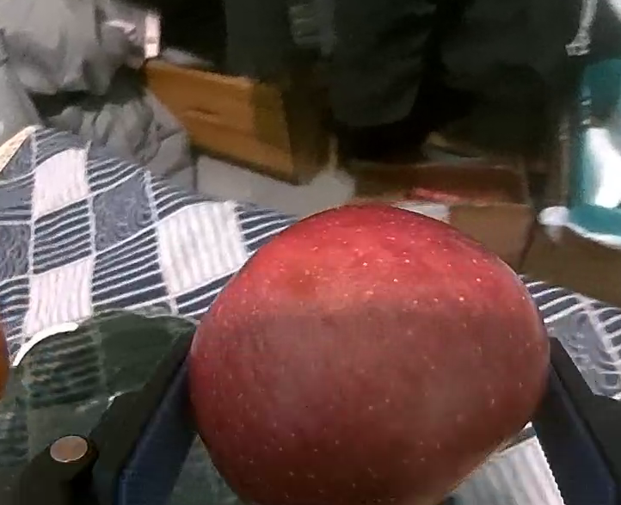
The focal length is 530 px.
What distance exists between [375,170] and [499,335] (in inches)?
30.89

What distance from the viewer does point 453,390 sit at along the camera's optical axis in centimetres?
7.6

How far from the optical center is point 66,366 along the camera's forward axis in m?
0.407

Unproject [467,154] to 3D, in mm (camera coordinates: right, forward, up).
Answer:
(251, 818, 157)

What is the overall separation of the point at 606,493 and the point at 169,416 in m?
0.075

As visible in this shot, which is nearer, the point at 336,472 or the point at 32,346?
the point at 336,472

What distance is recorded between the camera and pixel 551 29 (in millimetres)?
494

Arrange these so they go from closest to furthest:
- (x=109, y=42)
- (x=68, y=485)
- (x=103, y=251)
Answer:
1. (x=68, y=485)
2. (x=103, y=251)
3. (x=109, y=42)

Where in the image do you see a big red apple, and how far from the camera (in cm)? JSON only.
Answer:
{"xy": [368, 384], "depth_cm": 7.6}

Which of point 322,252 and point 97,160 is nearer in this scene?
point 322,252

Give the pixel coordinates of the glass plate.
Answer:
(89,367)

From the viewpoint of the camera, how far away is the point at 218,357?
0.089m

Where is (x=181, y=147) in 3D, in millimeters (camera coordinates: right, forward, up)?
(-256, 1006, 201)

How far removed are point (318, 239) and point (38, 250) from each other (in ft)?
1.576

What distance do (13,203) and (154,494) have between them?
53.3 cm

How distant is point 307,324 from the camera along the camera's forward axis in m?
0.081

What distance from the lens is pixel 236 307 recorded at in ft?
0.301

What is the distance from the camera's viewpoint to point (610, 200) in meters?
0.490

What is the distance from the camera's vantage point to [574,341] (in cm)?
33.9
